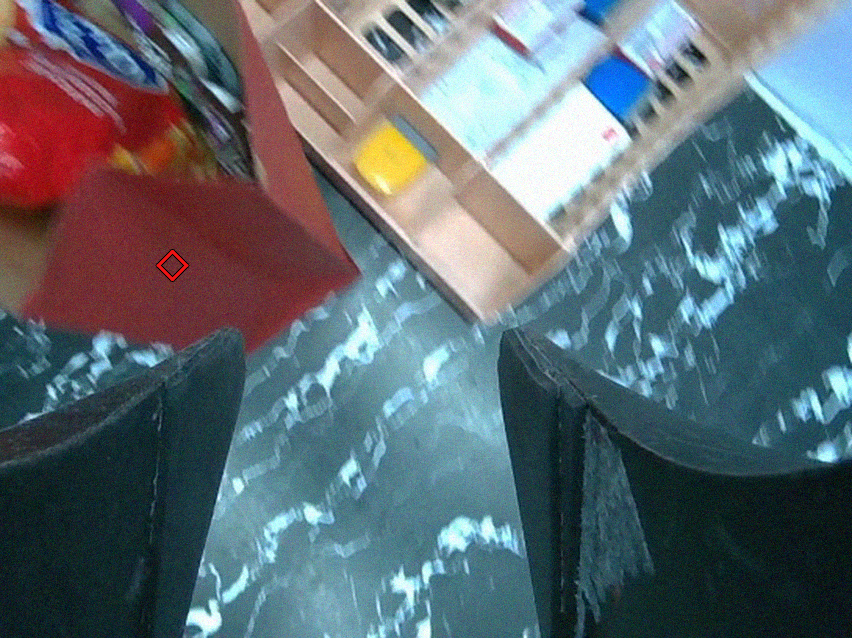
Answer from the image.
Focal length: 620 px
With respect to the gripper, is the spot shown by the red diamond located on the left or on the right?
left
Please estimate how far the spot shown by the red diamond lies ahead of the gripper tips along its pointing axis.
8.3 centimetres
